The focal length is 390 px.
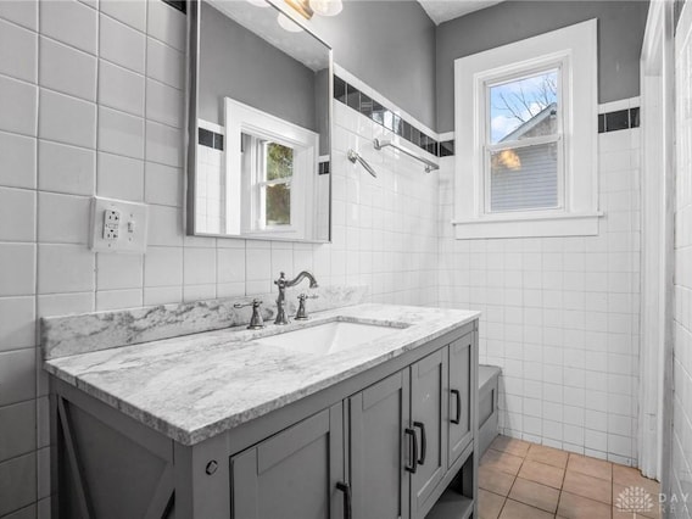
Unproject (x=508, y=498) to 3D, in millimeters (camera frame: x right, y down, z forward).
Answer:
(772, 1132, 1806)

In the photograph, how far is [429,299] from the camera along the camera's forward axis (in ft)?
8.46

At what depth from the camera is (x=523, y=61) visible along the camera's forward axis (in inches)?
93.8

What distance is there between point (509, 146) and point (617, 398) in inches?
64.0

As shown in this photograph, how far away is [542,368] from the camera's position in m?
2.33

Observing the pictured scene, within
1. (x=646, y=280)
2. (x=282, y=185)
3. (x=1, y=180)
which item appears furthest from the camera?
(x=646, y=280)

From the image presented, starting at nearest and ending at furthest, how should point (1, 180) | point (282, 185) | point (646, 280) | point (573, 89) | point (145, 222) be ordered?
point (1, 180) < point (145, 222) < point (282, 185) < point (646, 280) < point (573, 89)

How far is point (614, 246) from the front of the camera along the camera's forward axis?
2099 millimetres

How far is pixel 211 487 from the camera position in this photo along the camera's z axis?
0.58m

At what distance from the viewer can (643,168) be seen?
1.96 metres

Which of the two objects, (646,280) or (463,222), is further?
(463,222)

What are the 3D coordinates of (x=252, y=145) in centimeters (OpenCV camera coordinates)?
(-32, -39, 136)

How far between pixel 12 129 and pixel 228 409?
76 centimetres

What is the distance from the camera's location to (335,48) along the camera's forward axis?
179 centimetres

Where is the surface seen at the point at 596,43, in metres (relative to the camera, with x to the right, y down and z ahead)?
(1.43, -1.23, 2.15)

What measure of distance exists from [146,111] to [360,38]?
129 centimetres

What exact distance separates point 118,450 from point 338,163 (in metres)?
1.37

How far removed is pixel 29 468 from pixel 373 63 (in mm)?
2078

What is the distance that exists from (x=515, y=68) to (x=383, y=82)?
95cm

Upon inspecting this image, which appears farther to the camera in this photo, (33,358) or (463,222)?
(463,222)

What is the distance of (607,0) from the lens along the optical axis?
2.12m

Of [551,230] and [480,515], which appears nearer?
[480,515]

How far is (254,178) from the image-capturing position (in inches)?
52.9
